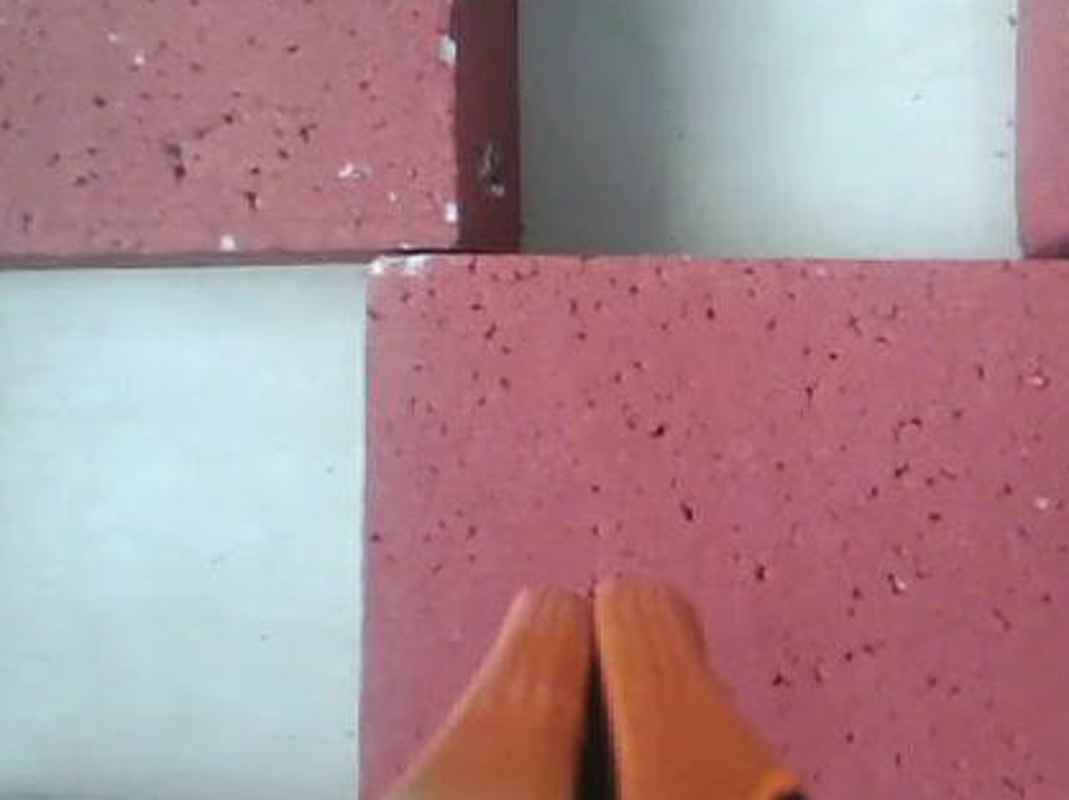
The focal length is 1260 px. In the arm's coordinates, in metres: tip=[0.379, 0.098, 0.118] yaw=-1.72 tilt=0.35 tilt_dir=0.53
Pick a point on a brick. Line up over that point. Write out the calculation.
Brick: at (1049, 548)
Going straight down, the gripper lands at: (712, 498)
Error right in the picture: about 0.052 m
Error up in the picture: about -0.004 m
Picture right, in the arm's axes = (cos(yaw), sin(yaw)) = (cos(-1.72), sin(-1.72)) = (-0.149, -0.989)
Picture up, in the arm's axes = (-sin(yaw), cos(yaw)) = (0.989, -0.149)
Move = error right * picture right + error up * picture up = 0.052 * (-0.149, -0.989) + (-0.004) * (0.989, -0.149) = (-0.012, -0.051) m
Goal = tip + move = (0.379, 0.098) + (-0.012, -0.051) = (0.367, 0.047) m
Length of the move = sqrt((-0.012)^2 + (-0.051)^2) = 0.052 m
Lined up to begin with (within 0.02 m)? 0.052 >= 0.02, so no
